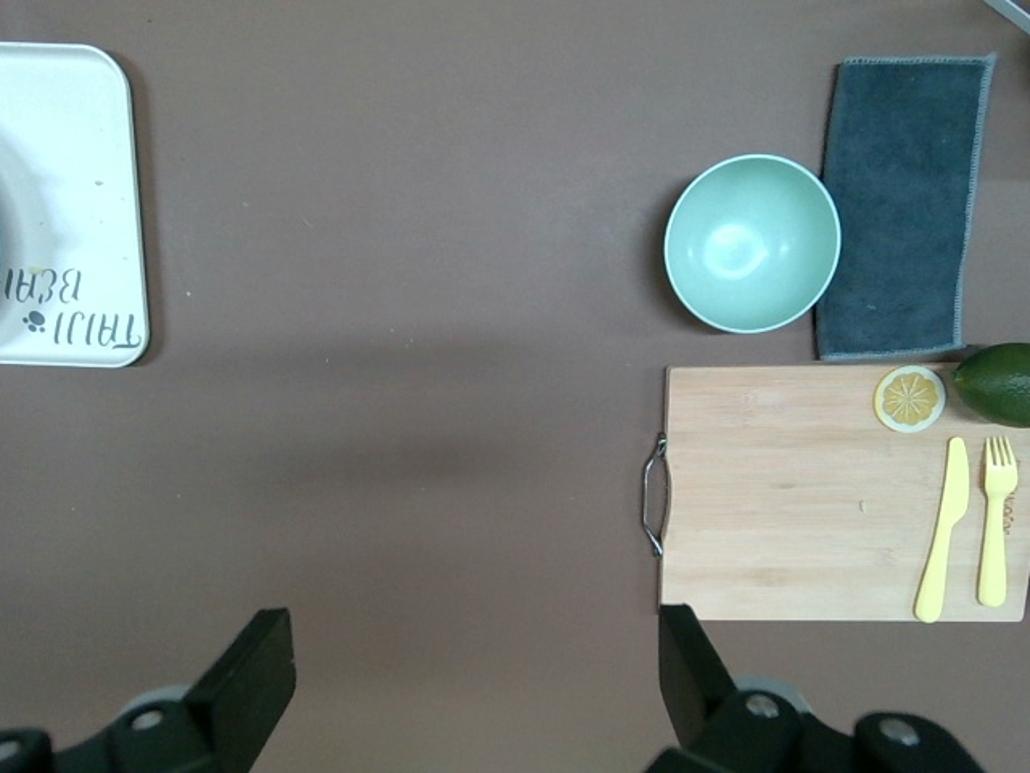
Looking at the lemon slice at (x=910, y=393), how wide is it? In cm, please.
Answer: roughly 6.0cm
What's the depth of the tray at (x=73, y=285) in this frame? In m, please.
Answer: The tray at (x=73, y=285) sits about 0.545m away.
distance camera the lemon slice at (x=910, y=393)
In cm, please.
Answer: 52.6cm.
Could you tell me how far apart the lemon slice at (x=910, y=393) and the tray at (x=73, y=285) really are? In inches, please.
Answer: Approximately 28.9in.
